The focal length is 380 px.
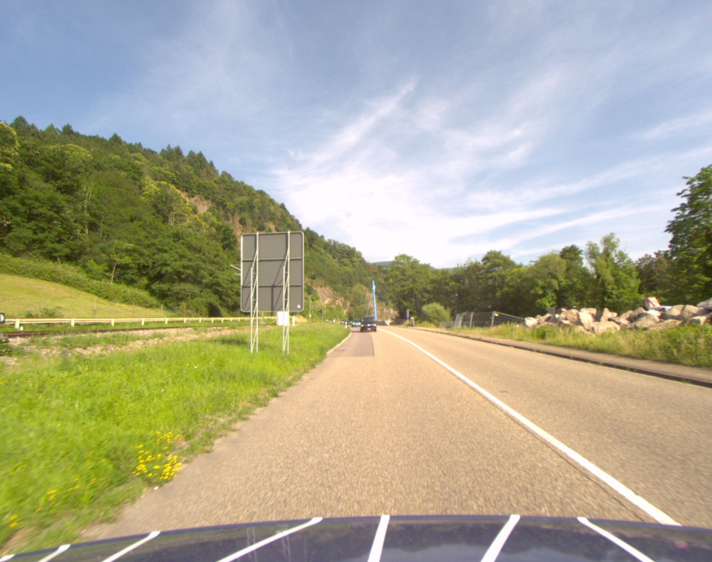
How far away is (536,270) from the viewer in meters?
46.1

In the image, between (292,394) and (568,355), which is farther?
(568,355)

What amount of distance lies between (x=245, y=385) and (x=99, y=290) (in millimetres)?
53511

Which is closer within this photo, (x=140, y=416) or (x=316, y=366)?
(x=140, y=416)

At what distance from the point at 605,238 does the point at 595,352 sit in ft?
127

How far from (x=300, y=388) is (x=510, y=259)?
6246 cm

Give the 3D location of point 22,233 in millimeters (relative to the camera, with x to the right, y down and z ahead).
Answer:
(-43022, -5668, 54764)

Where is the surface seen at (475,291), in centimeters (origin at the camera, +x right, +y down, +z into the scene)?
(2376, 215, 7370)

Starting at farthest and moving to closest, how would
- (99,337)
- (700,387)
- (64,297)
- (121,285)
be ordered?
1. (121,285)
2. (64,297)
3. (99,337)
4. (700,387)

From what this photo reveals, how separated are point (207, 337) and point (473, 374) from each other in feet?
56.4

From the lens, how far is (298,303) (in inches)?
581

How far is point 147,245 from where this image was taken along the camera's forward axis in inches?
2571

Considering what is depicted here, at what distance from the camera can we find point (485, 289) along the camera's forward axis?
61224mm

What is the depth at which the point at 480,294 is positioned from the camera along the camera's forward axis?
6130cm

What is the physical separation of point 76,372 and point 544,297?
157 feet

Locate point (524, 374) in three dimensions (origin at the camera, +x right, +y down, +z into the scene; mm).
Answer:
(4871, 2672, 10407)

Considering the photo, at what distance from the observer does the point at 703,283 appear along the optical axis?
30.8 m

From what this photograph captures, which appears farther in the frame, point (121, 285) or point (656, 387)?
point (121, 285)

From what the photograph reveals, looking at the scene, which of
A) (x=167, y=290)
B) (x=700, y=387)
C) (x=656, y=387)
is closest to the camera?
(x=700, y=387)

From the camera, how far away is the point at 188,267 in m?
68.1

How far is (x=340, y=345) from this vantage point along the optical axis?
23.3 metres

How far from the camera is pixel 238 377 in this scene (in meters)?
8.71

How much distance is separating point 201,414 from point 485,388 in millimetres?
5992
